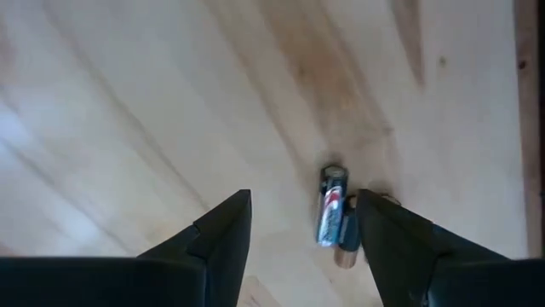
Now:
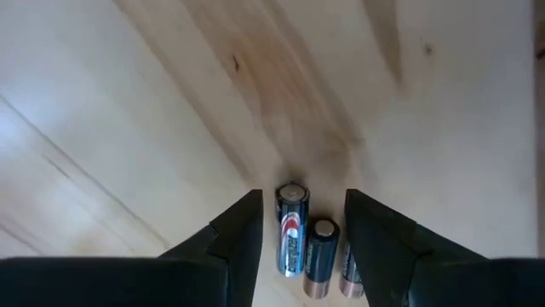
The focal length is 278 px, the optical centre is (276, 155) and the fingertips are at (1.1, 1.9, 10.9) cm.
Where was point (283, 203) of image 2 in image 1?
[329, 179]
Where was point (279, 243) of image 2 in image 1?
[320, 214]
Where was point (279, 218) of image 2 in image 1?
[323, 192]
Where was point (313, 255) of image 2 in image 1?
[348, 227]
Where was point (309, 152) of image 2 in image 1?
[350, 138]
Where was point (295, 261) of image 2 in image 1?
[333, 231]
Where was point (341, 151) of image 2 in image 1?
[375, 138]
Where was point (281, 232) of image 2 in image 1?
[323, 204]
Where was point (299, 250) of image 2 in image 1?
[337, 221]
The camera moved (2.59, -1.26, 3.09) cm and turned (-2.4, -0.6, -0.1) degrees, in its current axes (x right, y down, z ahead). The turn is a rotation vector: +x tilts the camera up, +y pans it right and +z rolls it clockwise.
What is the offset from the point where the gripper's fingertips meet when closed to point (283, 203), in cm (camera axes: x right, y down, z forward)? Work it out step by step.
In image 1: (329, 179)
Lens distortion: small
Without the rotation = (329, 179) rotated by (2.4, 0.6, 0.1) degrees = (332, 167)
Shift in x = 332 - 283 = 49 px
Pixels from centre = 332 - 276 = 56 px
Depth = (focal length * move right - pixels from centre * move ahead) / shift = (278 * 2.59 - 56 * 3.09) / 49 = (720.02 - 173.04) / 49 = 546.98 / 49 = 11.2 cm
Right of the camera = (x - centre x) * depth / focal length = (283 - 276) * 11.2 / 278 = 0.3 cm
Down from the camera = (y - centre y) * depth / focal length = (203 - 155) * 11.2 / 278 = 1.9 cm
Offset = (right, down, depth) - fingertips = (0.3, 1.9, 11.2) - (1.1, 1.9, 10.9) = (-0.8, 0.0, 0.3) cm
Between the fingers? yes
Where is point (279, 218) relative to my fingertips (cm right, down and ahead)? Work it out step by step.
In image 1: (323, 192)
Lens distortion: small
Without the rotation = (323, 192) rotated by (2.4, 0.6, 0.1) degrees = (326, 180)
Shift in x = 326 - 279 = 47 px
Pixels from centre = 326 - 276 = 50 px
Depth = (focal length * move right - pixels from centre * move ahead) / shift = (278 * 2.59 - 50 * 3.09) / 47 = (720.02 - 154.5) / 47 = 565.52 / 47 = 12.0 cm
Right of the camera = (x - centre x) * depth / focal length = (279 - 276) * 12.0 / 278 = 0.1 cm
Down from the camera = (y - centre y) * depth / focal length = (218 - 155) * 12.0 / 278 = 2.7 cm
Offset = (right, down, depth) - fingertips = (0.1, 2.7, 12.0) - (1.1, 1.9, 10.9) = (-1.0, 0.8, 1.1) cm
Between the fingers? maybe
